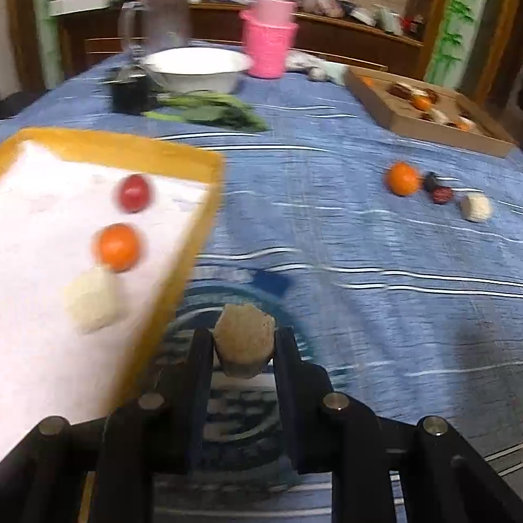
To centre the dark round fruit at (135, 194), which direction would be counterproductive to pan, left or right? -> Right
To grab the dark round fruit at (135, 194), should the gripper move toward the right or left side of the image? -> Left
